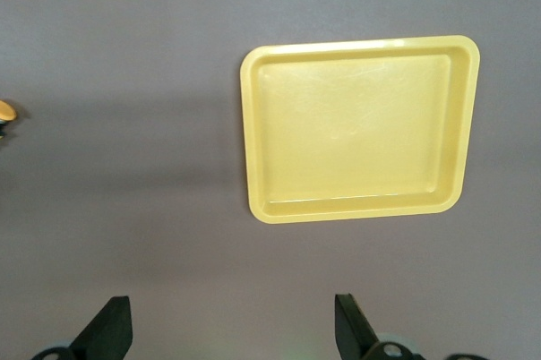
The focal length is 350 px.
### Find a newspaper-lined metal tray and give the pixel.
Newspaper-lined metal tray not visible.

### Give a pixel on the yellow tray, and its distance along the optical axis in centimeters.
(357,129), 53 centimetres

